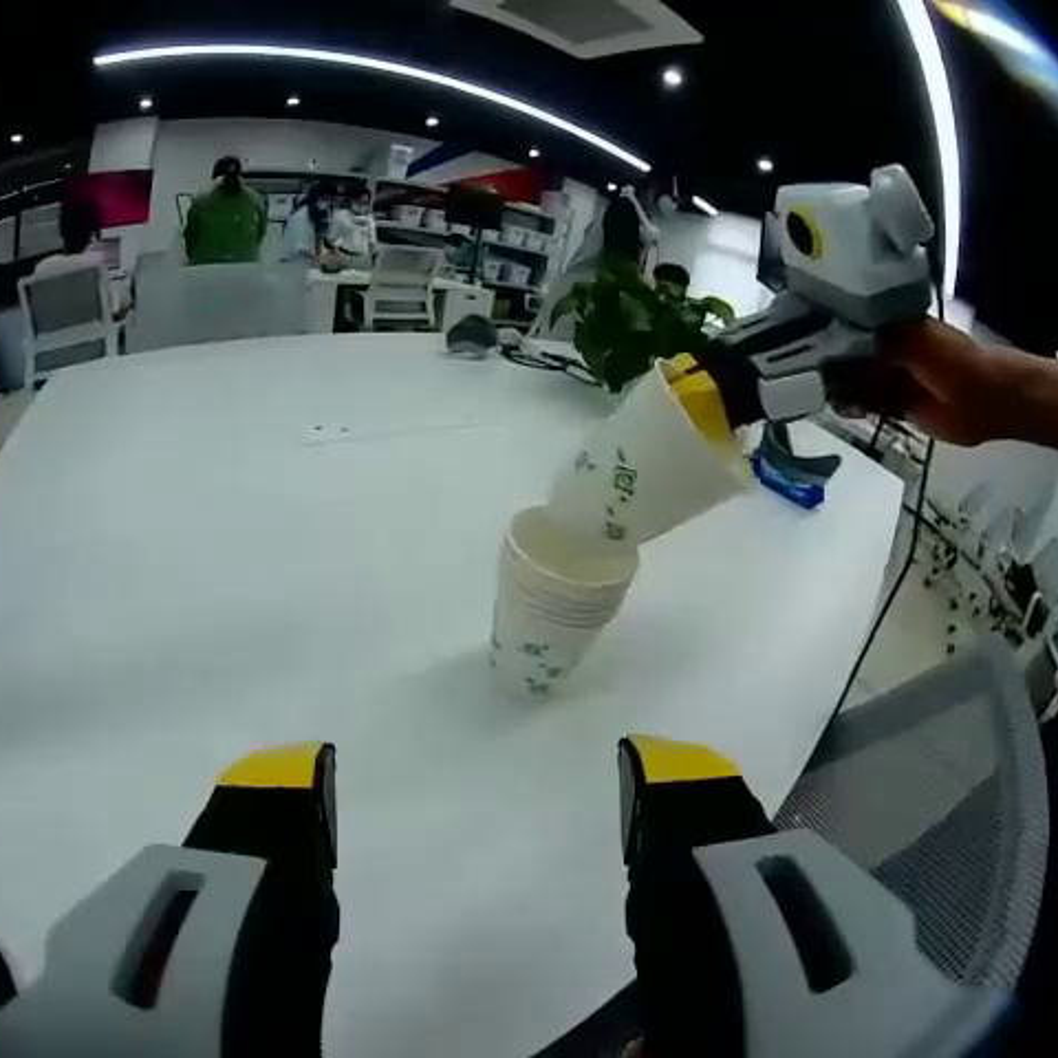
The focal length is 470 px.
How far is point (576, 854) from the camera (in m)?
0.200
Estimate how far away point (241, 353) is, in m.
0.842
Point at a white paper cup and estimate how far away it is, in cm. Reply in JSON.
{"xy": [644, 472], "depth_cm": 19.6}
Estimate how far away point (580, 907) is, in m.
0.174
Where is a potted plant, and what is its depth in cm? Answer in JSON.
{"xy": [629, 320], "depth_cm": 71.2}
